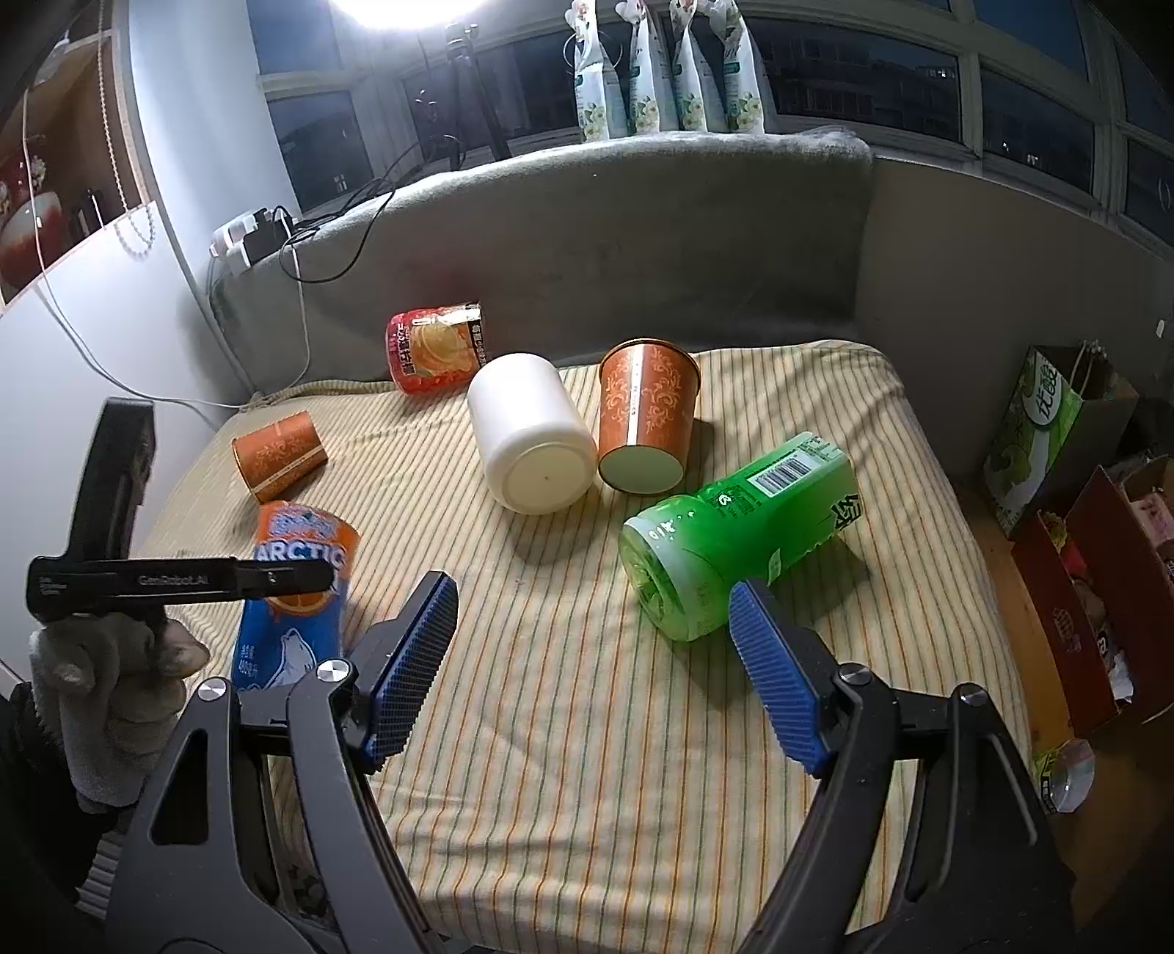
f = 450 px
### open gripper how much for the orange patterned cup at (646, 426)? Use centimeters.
5.9 cm

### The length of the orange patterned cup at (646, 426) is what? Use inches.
4.1 in

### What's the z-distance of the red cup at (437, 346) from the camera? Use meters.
0.397 m

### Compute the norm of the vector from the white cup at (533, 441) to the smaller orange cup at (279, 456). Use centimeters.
26.8 cm

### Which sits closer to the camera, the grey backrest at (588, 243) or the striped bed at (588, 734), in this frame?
The striped bed

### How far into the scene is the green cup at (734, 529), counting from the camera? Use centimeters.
18.7 cm

